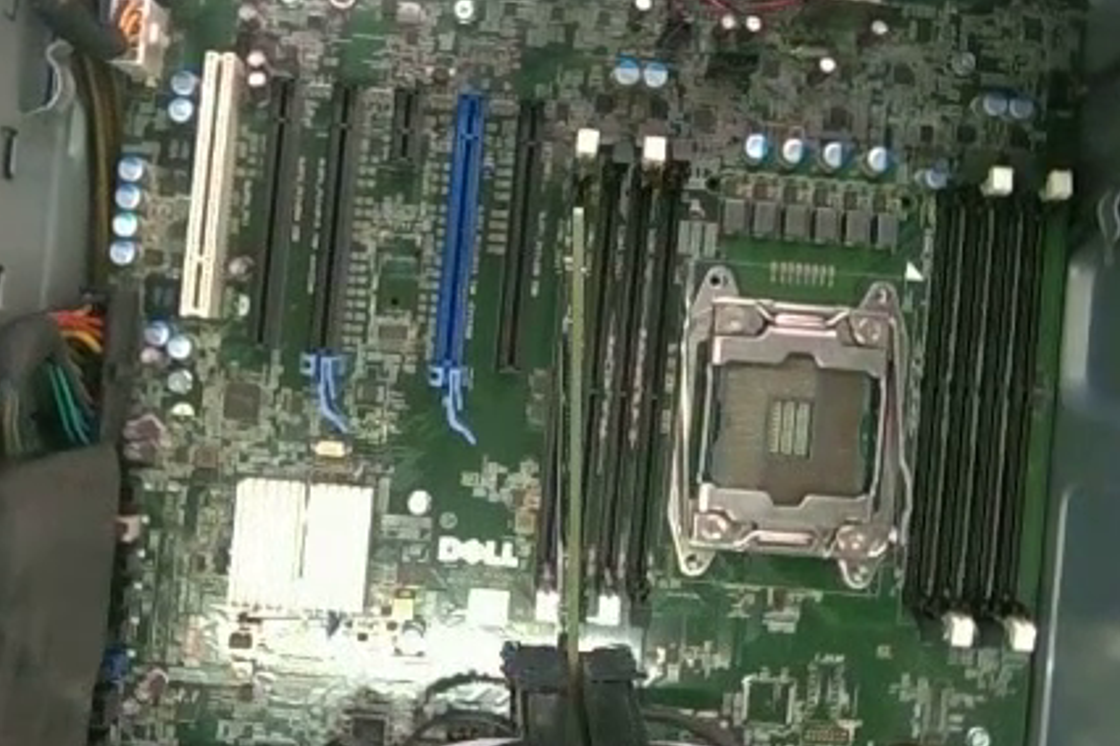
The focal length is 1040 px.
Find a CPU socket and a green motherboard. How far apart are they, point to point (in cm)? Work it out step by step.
CPU socket: pixel (787, 439), depth ≈ 34.4 cm
Green motherboard: pixel (372, 145), depth ≈ 34.7 cm
Offset in the image plane ≈ 17.0 cm
Depth offset = 34.7 - 34.4 = 0.3 cm
Distance = √(offset in the image plane² + depth offset²) = √(17.0² + 0.3²) = 17.0 cm
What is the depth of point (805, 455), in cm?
34.4
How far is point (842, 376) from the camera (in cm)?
34.5
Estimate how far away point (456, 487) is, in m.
0.344
